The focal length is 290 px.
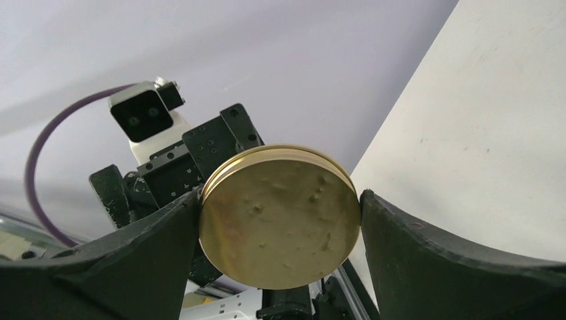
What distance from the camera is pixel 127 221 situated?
23.3cm

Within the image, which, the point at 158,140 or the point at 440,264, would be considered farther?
the point at 158,140

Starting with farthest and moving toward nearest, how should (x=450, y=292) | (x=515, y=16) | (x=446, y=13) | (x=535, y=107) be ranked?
(x=446, y=13) → (x=515, y=16) → (x=535, y=107) → (x=450, y=292)

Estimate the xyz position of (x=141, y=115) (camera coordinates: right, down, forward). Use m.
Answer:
(-0.122, -0.041, 0.246)

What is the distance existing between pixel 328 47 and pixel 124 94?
1.635ft

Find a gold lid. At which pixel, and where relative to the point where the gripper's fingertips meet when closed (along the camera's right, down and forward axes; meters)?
(277, 223), offset (-0.002, 0.011, -0.015)

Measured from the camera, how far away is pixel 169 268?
4.08 inches

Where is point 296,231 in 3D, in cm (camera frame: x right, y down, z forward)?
(0.6, 3.3, 13.6)

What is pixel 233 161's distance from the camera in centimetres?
13.5

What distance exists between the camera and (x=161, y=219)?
10.3 cm

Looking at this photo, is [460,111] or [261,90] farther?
[261,90]

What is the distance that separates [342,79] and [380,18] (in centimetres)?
15.2

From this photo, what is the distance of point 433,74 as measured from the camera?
1.862 feet

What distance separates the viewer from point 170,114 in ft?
0.867

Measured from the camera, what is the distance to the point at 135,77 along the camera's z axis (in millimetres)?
611

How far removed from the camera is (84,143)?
64.7 cm

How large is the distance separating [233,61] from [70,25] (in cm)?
32.4

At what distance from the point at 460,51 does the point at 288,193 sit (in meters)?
0.551
